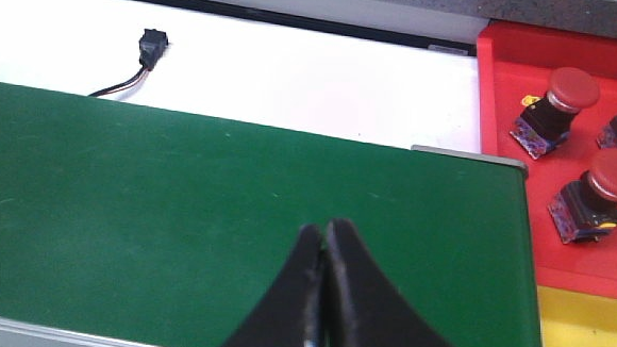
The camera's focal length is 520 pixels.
Would nudging the camera rightward bring the yellow tray at (587, 329) closer to the middle of the view?
Answer: yes
Of the two sideways gaps around the yellow tray at (587, 329), is the gap to the left border the larger one?
Answer: yes
